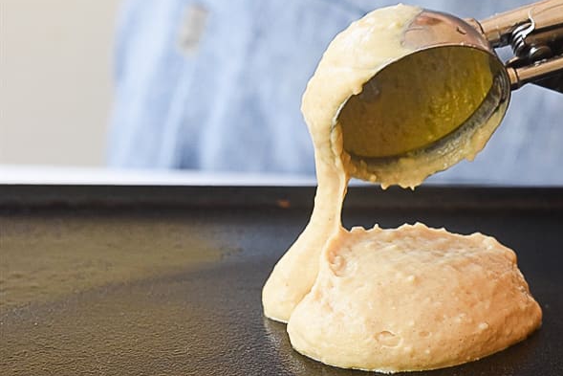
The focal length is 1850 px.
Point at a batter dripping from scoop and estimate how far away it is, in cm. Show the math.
Location: (398, 264)
Opposite edges: (326, 51), (425, 367)
Apparent size = √((425 − 326)² + (367 − 51)²) = 331 px
True size ≈ 10.4 cm
Depth = focal length × true size / apparent size = 1850 × 10.4 / 331 = 58.1 cm
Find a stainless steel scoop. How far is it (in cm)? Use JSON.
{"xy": [490, 77], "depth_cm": 58.6}
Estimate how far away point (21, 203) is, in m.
0.702
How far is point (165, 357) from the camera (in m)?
0.580
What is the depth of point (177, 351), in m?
0.584
